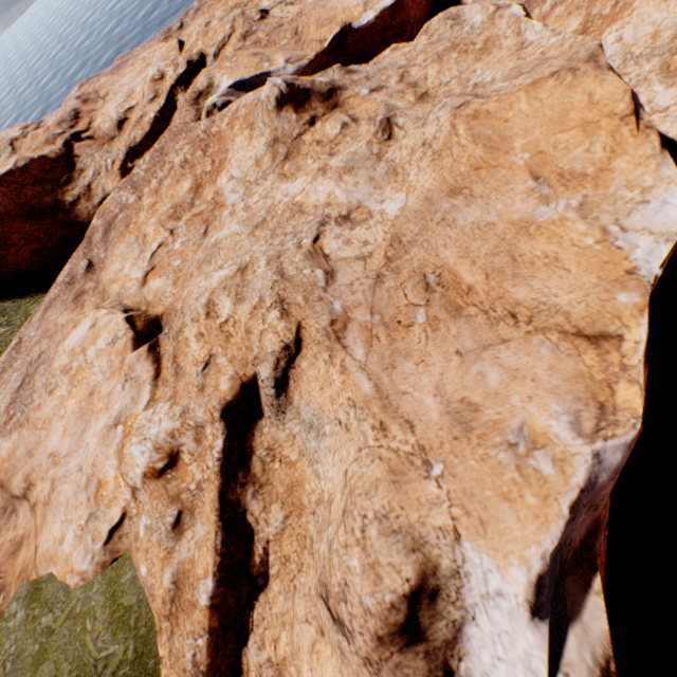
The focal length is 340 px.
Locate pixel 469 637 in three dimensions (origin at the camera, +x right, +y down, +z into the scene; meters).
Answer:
(3.43, 7.84, 8.88)

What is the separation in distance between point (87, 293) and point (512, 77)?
2914 centimetres

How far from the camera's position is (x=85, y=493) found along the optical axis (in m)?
16.0

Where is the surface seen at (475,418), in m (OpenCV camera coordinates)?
(4.25, 2.48, 10.49)

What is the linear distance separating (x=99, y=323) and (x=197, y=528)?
583 inches

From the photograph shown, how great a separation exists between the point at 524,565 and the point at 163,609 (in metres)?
13.0

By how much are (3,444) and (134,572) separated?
38.6 feet

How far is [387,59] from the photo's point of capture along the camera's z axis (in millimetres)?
26688

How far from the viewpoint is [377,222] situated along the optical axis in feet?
52.7

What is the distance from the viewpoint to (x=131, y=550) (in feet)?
48.5

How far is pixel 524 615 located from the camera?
26.5ft

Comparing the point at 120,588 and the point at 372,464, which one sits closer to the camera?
the point at 372,464

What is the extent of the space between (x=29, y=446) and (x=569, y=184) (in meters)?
28.9

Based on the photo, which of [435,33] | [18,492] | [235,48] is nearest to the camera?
[18,492]

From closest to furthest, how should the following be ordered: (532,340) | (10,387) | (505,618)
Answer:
(505,618) → (532,340) → (10,387)

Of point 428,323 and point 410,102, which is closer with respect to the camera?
point 428,323

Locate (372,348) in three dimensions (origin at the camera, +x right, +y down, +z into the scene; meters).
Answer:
(1.35, 0.39, 13.29)

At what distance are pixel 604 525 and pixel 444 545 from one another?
4804 mm

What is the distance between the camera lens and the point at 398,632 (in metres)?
8.98

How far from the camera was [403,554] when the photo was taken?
30.7 feet

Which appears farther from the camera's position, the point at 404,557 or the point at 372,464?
the point at 372,464

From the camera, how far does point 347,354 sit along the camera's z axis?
13.1m

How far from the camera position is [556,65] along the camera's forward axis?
14.9 meters
